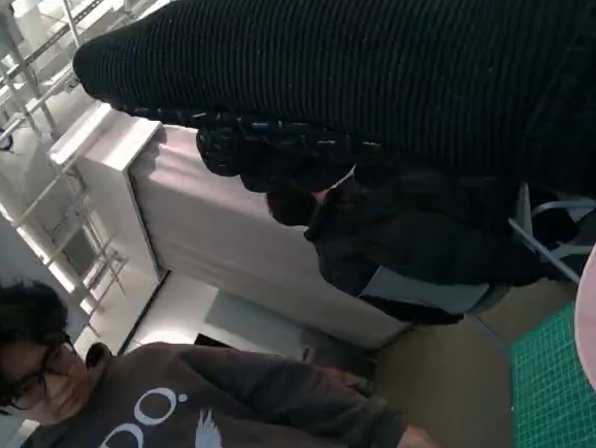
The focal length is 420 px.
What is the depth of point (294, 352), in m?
4.344
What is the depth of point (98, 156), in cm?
311.3
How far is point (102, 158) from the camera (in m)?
3.108
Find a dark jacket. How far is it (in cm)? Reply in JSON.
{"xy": [432, 226], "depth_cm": 108.8}
